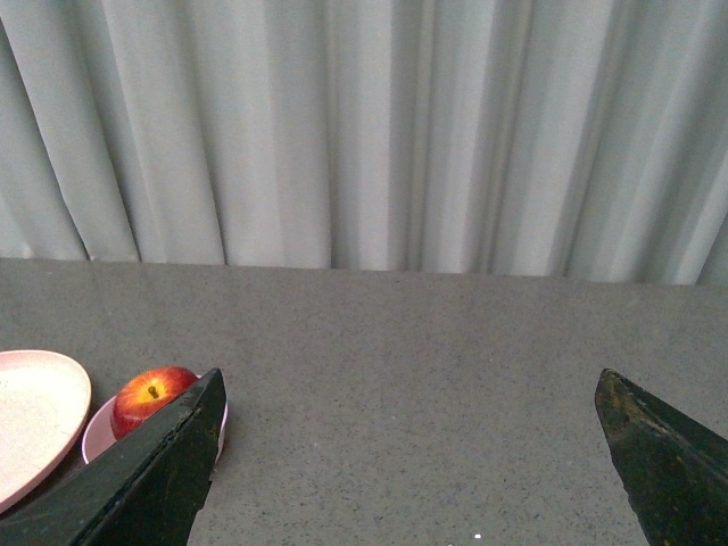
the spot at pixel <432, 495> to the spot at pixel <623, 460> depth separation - 305 millimeters
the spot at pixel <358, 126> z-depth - 642 millimeters
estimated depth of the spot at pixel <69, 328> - 607 millimeters
